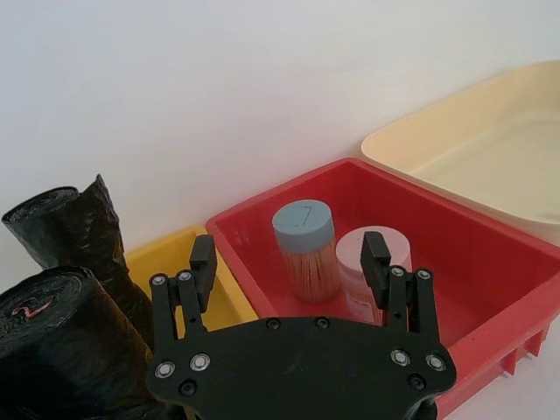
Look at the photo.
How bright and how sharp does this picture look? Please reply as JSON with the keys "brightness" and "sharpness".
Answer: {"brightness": "well lit", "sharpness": "mostly clear, slightly soft"}
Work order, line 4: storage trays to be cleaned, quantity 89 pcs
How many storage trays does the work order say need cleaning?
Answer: The work order lists 89 pcs to be cleaned.
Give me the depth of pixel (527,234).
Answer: 23cm, roughly.
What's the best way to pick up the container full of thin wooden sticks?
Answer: Grip its sides gently and keep it upright.
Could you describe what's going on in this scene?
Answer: A black two-fingered gripper reaches toward some open plastic trays set against a pale wall. The red tray holds a clear container of thin wooden sticks with a grey lid and another container with a pale pink lid. A yellow tray and rolls of black plastic are on the left, and a cream tray is on the right.
